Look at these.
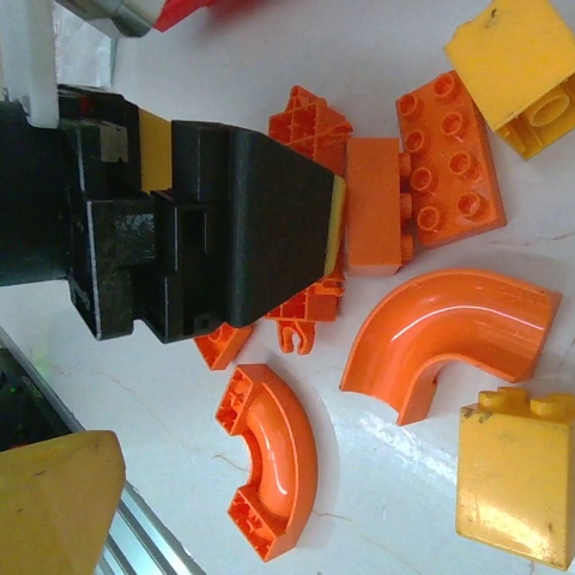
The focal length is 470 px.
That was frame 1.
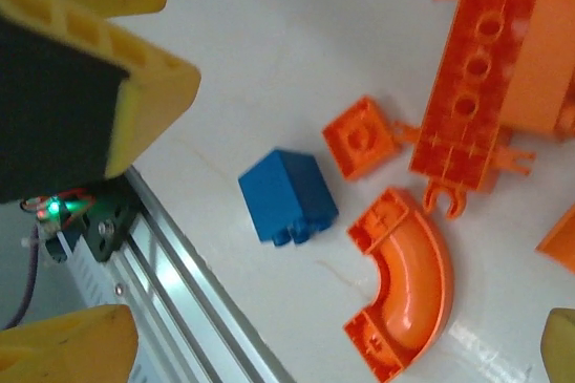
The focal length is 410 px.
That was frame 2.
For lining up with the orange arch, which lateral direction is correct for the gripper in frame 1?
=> right
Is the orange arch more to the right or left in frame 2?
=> right
